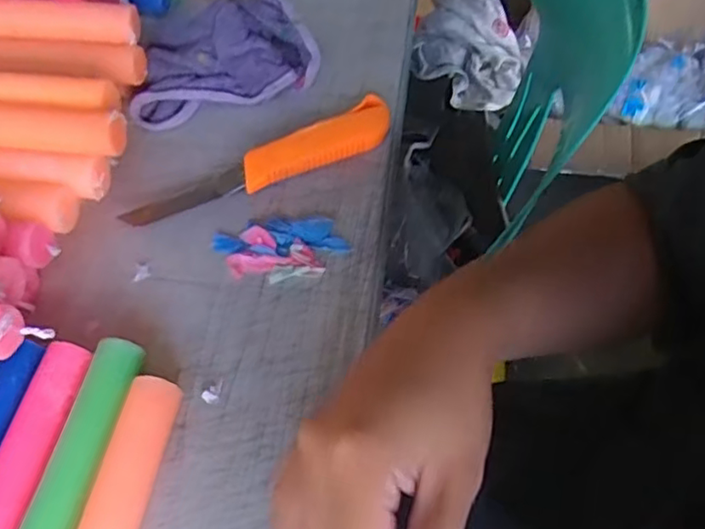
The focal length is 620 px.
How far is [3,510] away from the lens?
0.980ft

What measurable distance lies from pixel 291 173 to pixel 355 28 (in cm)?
19.7

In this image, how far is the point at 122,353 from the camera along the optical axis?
0.341 metres

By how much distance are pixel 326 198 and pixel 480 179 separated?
1.141ft

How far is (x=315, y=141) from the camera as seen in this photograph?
44.7cm

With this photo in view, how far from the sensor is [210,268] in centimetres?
40.8

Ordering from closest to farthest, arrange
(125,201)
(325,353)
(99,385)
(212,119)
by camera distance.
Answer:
1. (99,385)
2. (325,353)
3. (125,201)
4. (212,119)

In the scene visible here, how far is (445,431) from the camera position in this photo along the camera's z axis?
0.225 metres

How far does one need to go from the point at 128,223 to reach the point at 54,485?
179 mm

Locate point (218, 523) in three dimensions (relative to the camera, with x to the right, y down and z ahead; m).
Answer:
(-0.070, 0.135, 0.311)

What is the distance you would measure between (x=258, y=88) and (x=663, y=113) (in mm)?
1184

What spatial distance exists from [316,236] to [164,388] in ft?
0.481

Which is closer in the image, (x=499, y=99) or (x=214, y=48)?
(x=214, y=48)

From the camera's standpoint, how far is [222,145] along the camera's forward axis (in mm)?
478

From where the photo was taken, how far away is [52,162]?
39.4cm

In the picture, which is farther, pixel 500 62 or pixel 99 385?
pixel 500 62

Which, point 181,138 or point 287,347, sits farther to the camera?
point 181,138

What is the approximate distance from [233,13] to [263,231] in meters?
0.196

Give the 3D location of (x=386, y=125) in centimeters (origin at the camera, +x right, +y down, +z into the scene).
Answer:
(2.5, -10.4, 47.4)

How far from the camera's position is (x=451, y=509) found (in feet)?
0.712

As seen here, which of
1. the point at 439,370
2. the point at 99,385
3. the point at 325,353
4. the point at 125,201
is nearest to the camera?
the point at 439,370

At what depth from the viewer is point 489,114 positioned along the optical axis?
765 mm

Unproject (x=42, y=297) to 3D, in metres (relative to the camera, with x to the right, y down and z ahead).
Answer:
(-0.200, 0.021, 0.389)
